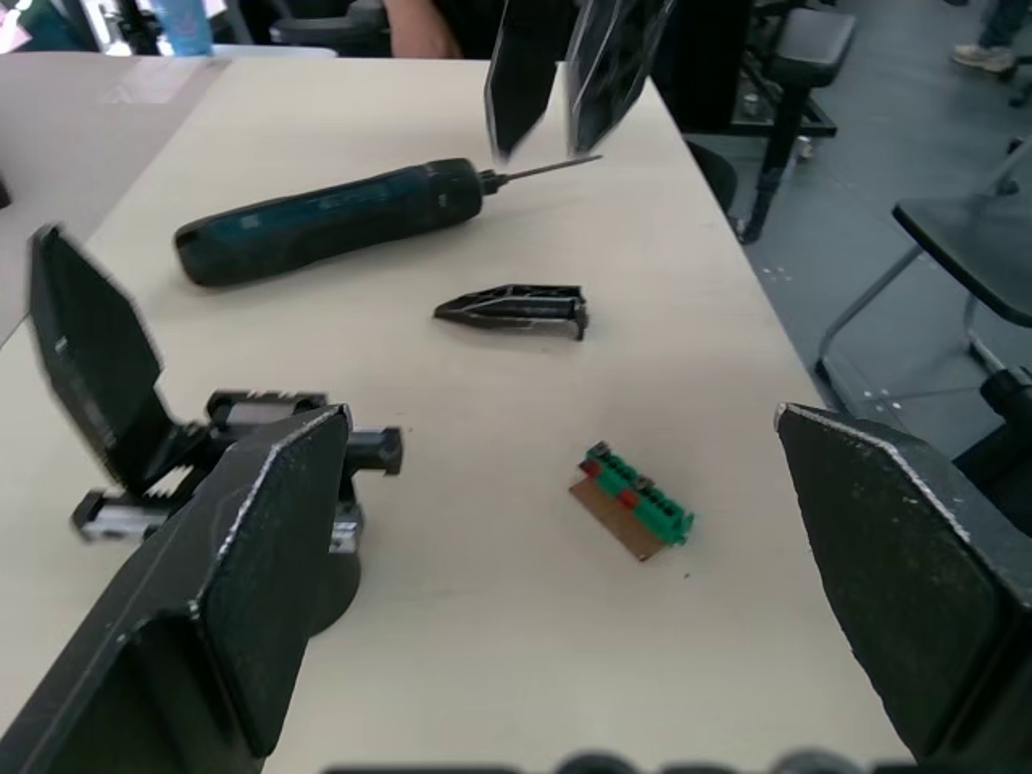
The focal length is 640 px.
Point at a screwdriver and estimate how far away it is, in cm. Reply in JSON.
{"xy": [270, 237], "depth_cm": 32.7}
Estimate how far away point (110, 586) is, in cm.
6.0
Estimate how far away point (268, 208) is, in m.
0.33
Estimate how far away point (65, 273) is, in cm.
13.4
